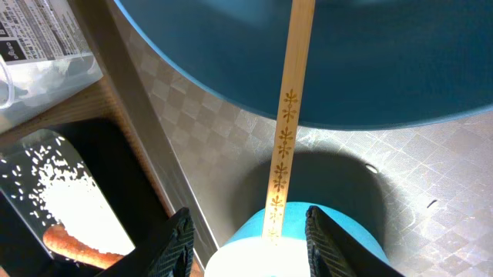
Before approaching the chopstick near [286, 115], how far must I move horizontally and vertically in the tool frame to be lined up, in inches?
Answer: Shift 0.6 inches to the right and 1.7 inches up.
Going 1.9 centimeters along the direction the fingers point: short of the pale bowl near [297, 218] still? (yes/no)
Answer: yes
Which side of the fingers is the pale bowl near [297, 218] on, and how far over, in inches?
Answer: Looks like 1.2 inches to the right.
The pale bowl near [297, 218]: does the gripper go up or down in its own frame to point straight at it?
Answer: Move down.
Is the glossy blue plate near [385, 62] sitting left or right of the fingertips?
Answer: Right!
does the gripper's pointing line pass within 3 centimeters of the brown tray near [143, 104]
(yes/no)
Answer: no
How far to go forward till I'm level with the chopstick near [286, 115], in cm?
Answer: About 1.0 centimeters, forward only.
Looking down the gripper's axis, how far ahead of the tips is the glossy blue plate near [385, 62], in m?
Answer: 0.033 meters from the fingertips.
